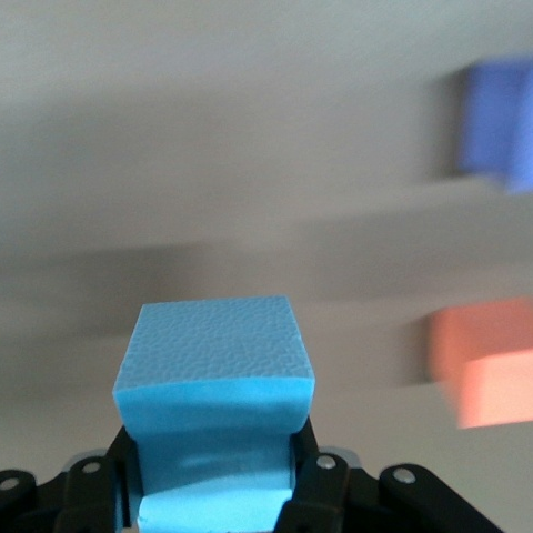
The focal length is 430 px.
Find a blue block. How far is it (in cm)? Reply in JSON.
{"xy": [532, 108], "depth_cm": 20.0}
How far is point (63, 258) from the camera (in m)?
0.30
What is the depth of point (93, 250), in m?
0.30
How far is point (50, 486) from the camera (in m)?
0.12
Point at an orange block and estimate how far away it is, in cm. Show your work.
Pixel: (505, 360)
Endpoints: (501, 301), (517, 421)
Size in pixels = √((517 − 501)² + (421 − 301)²) = 121 px
Physical size ≈ 8.3 cm
Distance = focal length × physical size ÷ size in pixels = 430 × 8.3 ÷ 121 = 29.5 cm
